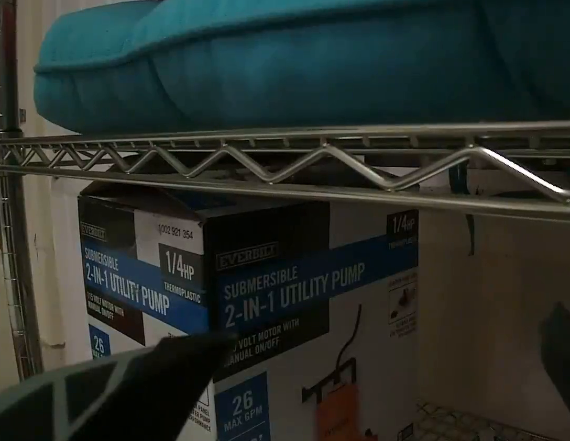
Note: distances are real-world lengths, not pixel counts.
What is the direct line distance between point (280, 310) and point (242, 283)?
4.3 centimetres

If you stretched a string from point (377, 200) straight to point (400, 223), how long would it be?
29.7 centimetres

Which one is less deep in the scene, point (242, 283) or point (308, 387)?
point (242, 283)

